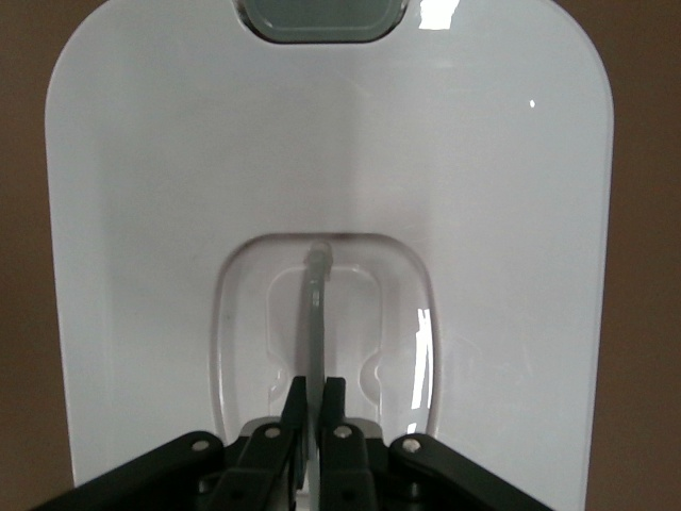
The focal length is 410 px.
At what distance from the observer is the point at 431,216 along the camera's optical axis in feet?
0.556

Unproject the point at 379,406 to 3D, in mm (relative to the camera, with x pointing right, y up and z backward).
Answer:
(16, -65, -183)

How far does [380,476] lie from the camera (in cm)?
10.7

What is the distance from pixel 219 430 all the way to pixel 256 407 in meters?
0.021

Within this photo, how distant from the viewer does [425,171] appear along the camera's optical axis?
0.547 ft

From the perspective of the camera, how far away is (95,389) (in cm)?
18.3

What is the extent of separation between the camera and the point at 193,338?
0.591 ft

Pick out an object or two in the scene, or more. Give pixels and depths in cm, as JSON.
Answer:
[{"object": "lid", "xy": [161, 213], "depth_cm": 17.4}, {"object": "thin grey handle bar", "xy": [317, 299], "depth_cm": 17.2}]

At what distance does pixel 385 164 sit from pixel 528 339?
3.78 inches

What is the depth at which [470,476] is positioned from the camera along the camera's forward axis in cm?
9.8

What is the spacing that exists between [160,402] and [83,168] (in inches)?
4.19

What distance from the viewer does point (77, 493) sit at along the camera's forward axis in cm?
9.2

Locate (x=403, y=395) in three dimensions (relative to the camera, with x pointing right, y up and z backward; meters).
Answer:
(0.026, -0.060, -0.182)

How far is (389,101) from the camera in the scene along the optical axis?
16.3 centimetres

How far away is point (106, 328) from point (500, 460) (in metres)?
0.185

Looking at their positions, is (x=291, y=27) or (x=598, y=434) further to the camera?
(x=598, y=434)

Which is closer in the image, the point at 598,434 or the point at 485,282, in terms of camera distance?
the point at 485,282

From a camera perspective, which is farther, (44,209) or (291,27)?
(44,209)
